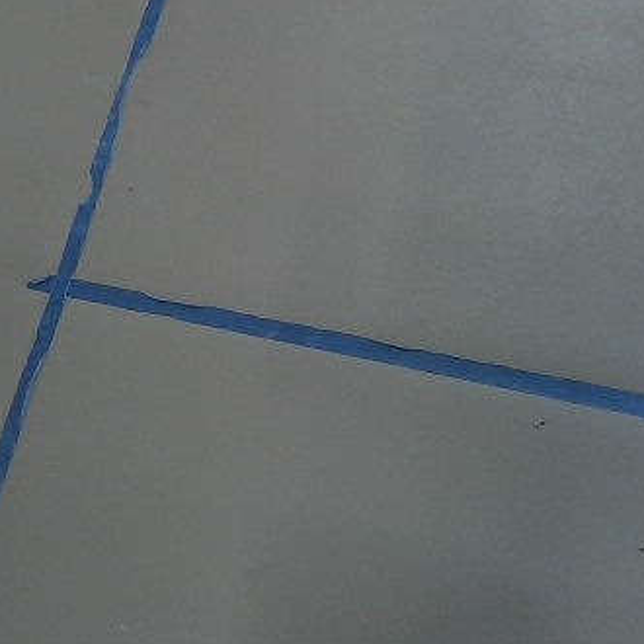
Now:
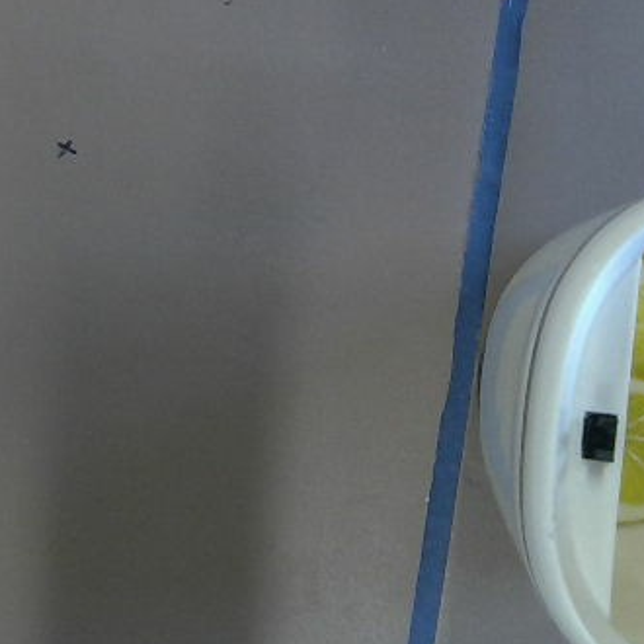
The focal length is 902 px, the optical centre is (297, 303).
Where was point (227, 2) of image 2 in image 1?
[643, 549]
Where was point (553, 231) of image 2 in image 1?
out of view
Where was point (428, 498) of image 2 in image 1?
out of view
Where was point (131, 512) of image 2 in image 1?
out of view
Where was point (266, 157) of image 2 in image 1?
out of view
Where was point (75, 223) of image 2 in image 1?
out of view
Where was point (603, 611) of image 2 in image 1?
out of view
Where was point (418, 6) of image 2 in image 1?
out of view
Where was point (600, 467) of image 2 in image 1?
out of view
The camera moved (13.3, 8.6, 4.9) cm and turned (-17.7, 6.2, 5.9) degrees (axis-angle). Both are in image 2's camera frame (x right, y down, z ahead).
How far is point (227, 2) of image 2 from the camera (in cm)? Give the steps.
Match in image 1: (643, 549)
Lens distortion: small
Without the rotation = (643, 549) rotated by (17.7, -6.2, -5.9) degrees = (534, 232)
Disparity in x = 534 − 227 = 307 px
Pixels from centre = 534 − 297 = 237 px
Depth = (focal length × move right − pixels from centre × move ahead) ÷ disparity = (902 × 13.3 − 237 × 4.9) ÷ 307 = (11996.6 − 1161.3) ÷ 307 = 10835.3 ÷ 307 = 35.3 cm
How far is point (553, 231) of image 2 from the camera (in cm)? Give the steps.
Match in image 1: out of view, so can't triangulate
Depth ≈ 34.7 cm
